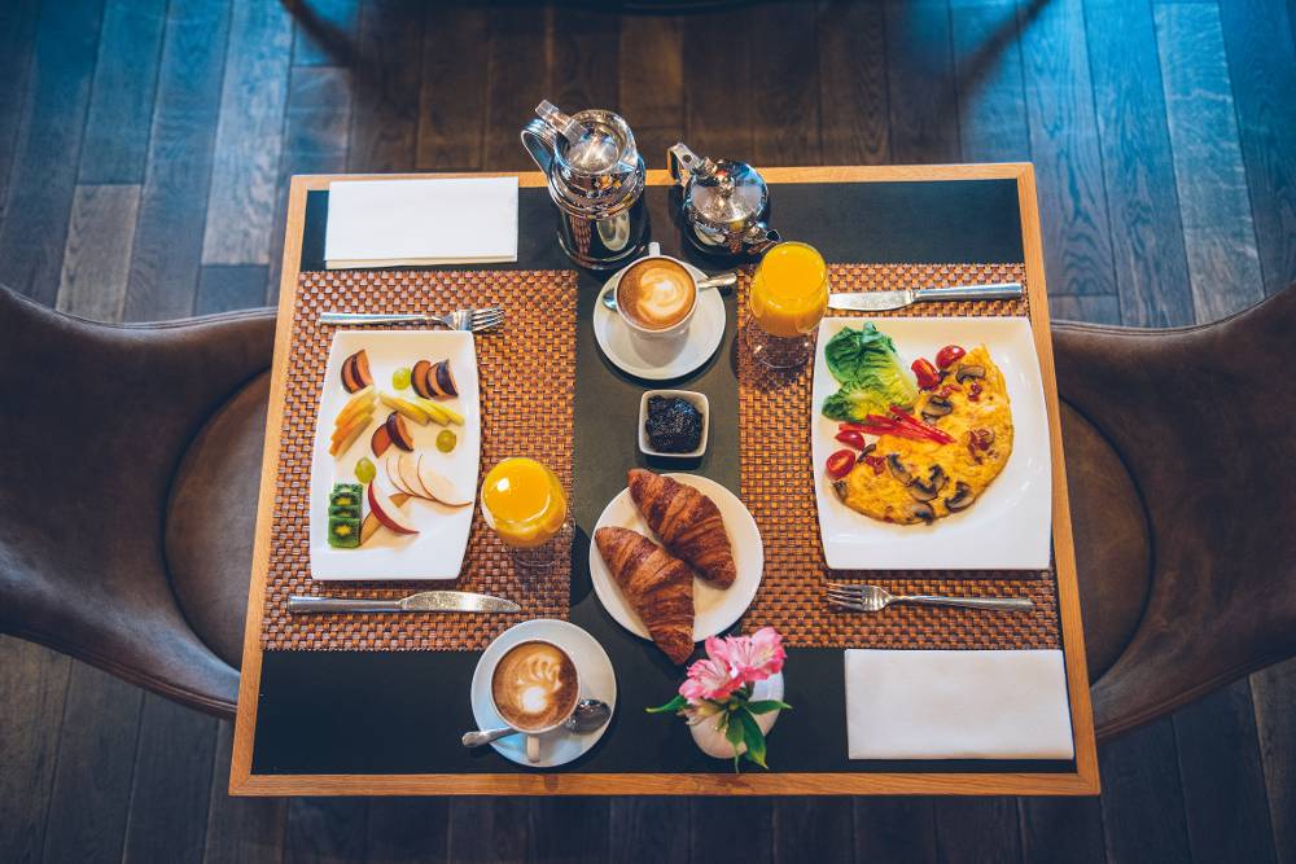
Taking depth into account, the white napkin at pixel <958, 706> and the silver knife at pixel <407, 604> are 580 millimeters apart.
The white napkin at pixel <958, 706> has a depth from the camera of 1024 millimeters.
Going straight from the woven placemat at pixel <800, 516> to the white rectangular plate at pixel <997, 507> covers 205 millimeters.
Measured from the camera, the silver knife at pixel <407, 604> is 1053 millimeters away.
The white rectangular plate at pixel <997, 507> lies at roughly 1052 millimeters from the camera.
